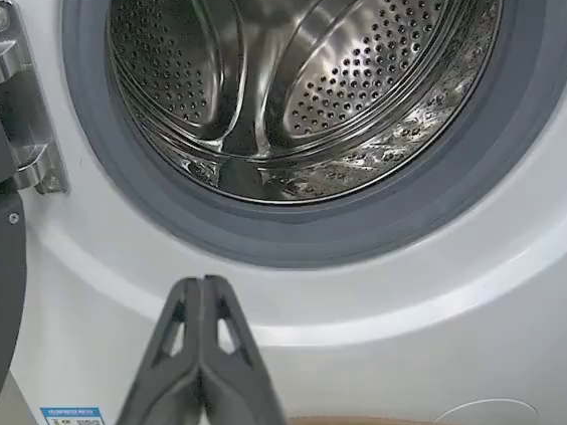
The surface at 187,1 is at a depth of 662 millimeters.
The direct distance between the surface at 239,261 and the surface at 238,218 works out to 44 millimeters.
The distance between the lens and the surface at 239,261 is 429 millimeters.
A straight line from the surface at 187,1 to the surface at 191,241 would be 397 millimeters long.
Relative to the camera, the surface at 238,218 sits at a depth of 452 millimeters.
